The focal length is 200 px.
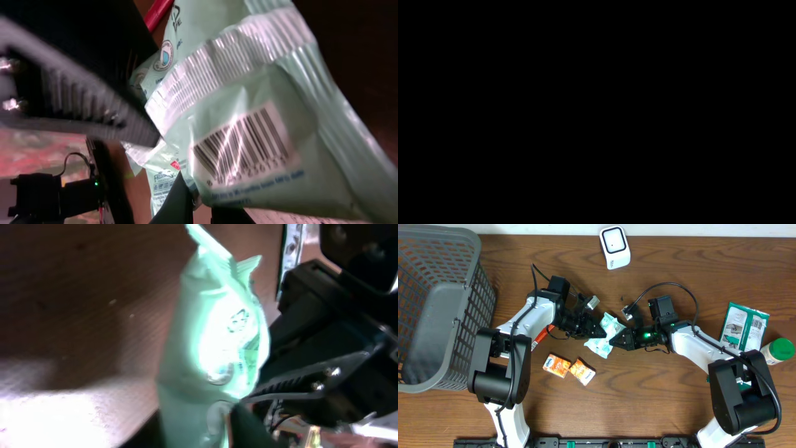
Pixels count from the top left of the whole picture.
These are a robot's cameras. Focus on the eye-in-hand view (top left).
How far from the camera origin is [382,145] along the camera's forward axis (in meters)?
0.096

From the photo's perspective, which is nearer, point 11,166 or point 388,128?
point 388,128

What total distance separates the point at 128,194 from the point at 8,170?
876mm

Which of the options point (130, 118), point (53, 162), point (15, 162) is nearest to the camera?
point (130, 118)

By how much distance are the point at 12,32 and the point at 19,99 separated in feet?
0.111

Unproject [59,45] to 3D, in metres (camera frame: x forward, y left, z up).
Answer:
(0.072, 0.050, 0.024)

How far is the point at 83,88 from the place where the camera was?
77mm

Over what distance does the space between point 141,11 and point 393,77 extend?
307 mm

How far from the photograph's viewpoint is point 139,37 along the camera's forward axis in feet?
0.354

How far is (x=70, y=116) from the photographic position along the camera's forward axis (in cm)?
9.1

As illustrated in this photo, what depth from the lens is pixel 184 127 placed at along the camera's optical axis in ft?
0.220

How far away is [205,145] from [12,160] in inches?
45.32

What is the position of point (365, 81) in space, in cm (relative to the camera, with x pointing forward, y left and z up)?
(10.1, -8.5, 1.5)

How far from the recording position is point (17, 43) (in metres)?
0.068

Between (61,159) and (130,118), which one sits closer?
(130,118)

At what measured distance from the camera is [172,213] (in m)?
0.057

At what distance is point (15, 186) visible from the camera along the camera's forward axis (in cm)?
31.8
